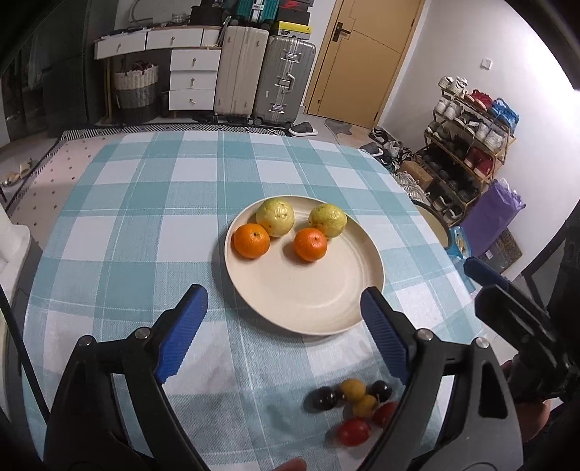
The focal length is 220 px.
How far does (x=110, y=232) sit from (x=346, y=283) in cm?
31.3

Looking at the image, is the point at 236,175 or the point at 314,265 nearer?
the point at 314,265

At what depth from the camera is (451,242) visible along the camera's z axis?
686 millimetres

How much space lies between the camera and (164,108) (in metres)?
1.340

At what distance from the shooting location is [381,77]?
1.842 m

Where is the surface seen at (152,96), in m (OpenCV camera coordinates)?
(-0.972, -0.952, 1.218)

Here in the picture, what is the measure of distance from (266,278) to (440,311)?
0.274 metres

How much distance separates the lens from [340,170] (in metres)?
0.463

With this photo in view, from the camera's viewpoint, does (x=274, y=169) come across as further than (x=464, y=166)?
No

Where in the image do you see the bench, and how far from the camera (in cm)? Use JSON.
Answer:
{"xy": [120, 232], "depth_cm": 23.3}

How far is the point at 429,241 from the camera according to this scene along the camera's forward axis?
37.9 cm

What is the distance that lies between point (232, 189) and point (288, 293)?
18.6 cm

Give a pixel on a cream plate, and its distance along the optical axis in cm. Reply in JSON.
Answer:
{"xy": [319, 308], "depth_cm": 23.4}

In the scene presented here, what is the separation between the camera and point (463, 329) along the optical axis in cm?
25.0

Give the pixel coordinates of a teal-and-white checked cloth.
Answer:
(91, 275)

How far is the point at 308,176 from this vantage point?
41.3 centimetres

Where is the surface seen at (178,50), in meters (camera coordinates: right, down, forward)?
(-0.699, -1.158, 0.998)

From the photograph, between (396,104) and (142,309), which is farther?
(396,104)

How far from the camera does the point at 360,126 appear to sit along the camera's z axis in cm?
230.0

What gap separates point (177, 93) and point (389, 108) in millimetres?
2196
